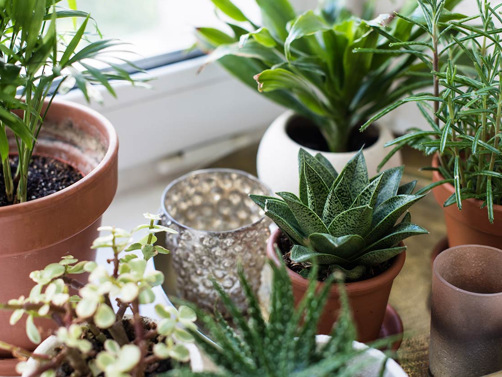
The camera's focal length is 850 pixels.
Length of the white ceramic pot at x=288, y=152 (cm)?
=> 12.0 centimetres
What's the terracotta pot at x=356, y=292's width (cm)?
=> 9.1 centimetres
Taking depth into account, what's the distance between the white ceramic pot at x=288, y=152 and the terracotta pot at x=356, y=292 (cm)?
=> 17.6 centimetres
